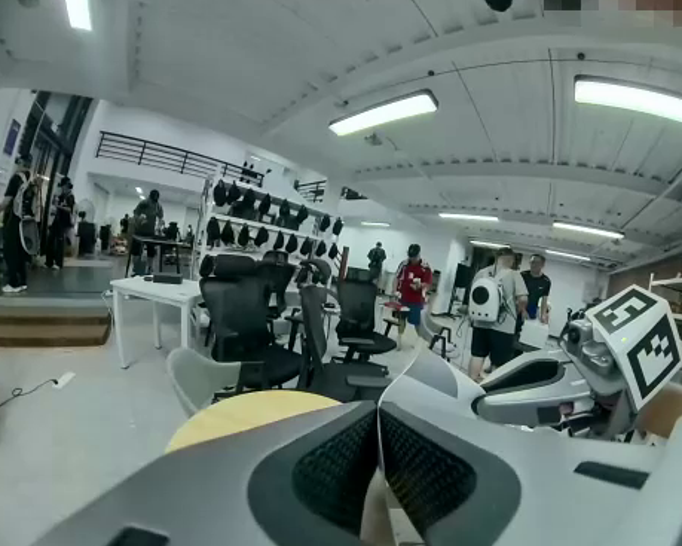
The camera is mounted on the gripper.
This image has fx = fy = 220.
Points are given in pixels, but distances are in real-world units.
Euclidean distance the spot at pixel <547, 198> to the spot at pixel <378, 94>: 10.7 ft
the spot at pixel <415, 145> depth (from camera): 9.0 ft
the spot at pixel <262, 139> depth: 10.5 ft
depth diff the spot at pixel <311, 249> - the spot at pixel <546, 158>: 4.9 ft
depth reading for the spot at pixel <547, 198>: 9.0 ft
the spot at pixel <415, 145> distance from the spot at pixel <311, 249>: 6.9 ft
the spot at pixel <378, 94>/the spot at pixel <323, 168> farther from lens: The spot at pixel <323, 168>
